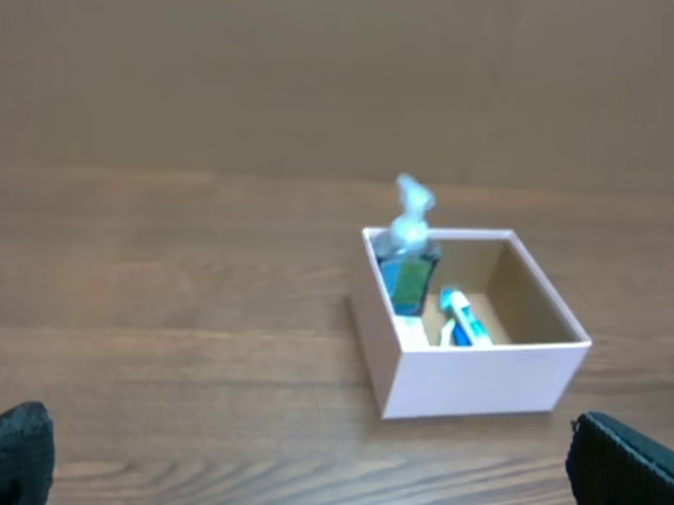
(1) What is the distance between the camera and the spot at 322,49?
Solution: About 76.8 cm from the camera.
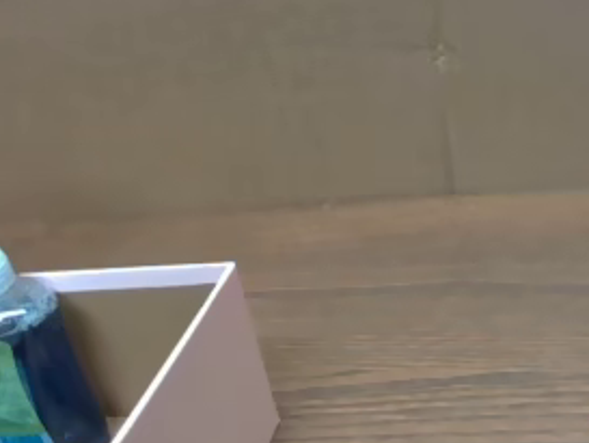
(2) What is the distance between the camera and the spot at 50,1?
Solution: About 66.0 cm from the camera.
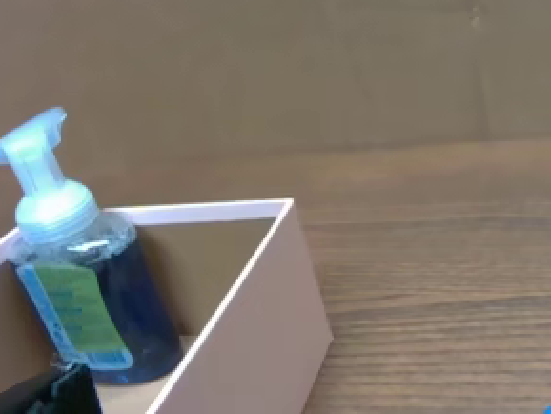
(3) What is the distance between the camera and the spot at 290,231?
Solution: About 35.4 cm from the camera.
